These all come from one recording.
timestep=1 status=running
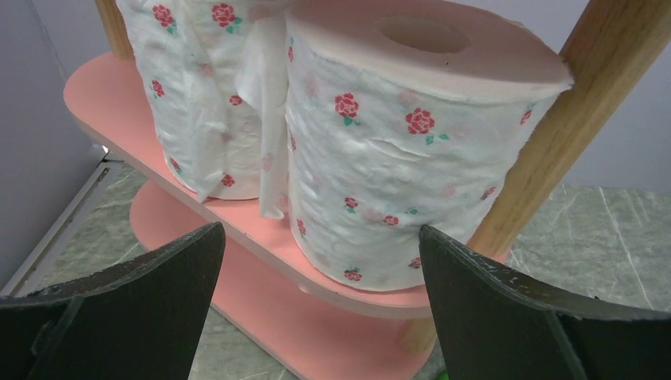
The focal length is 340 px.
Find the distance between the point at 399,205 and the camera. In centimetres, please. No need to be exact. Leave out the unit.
14
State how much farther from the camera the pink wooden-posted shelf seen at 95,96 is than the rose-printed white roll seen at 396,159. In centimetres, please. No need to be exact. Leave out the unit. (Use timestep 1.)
16
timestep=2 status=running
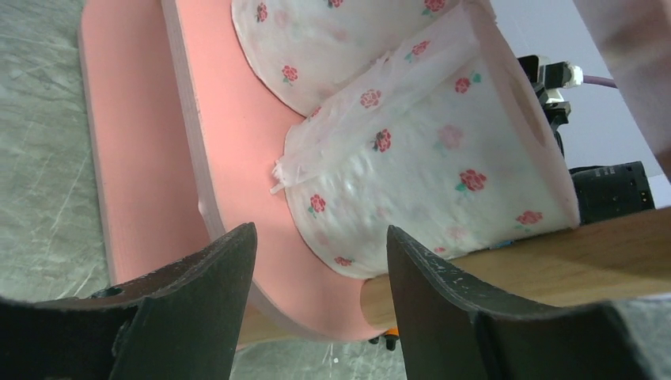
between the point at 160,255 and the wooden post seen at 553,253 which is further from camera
point at 160,255
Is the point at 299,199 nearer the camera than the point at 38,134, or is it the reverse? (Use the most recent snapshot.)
point at 299,199
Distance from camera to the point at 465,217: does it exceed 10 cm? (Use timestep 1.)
yes
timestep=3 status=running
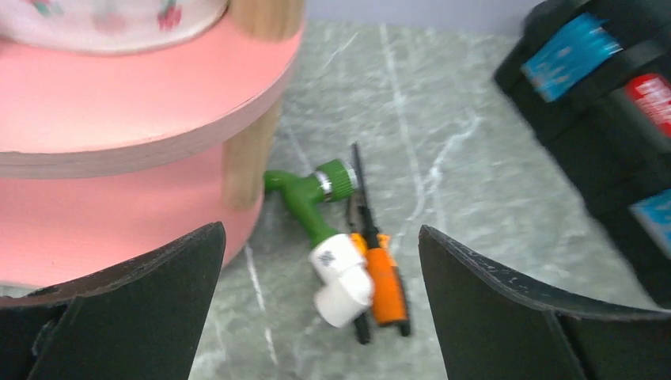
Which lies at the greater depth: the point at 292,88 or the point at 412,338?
point at 292,88
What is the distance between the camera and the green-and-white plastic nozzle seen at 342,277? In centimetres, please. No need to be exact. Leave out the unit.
26
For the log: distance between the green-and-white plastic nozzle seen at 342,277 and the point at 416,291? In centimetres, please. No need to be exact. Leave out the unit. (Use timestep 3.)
10
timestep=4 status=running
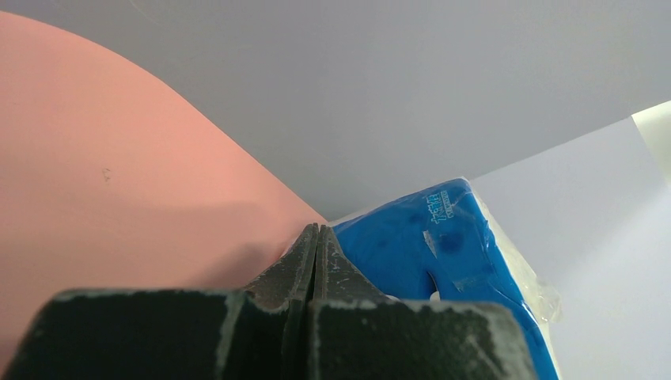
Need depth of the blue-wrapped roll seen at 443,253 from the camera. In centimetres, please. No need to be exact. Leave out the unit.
13
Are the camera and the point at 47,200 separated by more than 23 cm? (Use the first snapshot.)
yes
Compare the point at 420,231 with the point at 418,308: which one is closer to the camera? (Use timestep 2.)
point at 418,308
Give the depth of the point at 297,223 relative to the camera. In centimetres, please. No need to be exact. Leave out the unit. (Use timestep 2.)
18
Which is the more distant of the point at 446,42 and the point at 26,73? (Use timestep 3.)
point at 446,42
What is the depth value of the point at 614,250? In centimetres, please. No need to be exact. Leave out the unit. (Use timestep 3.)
43
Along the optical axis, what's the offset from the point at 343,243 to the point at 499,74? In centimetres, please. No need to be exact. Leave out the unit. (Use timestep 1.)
-4
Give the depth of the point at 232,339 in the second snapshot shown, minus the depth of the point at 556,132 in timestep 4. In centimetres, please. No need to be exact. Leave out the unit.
-64
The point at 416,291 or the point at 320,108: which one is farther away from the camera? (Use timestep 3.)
point at 320,108
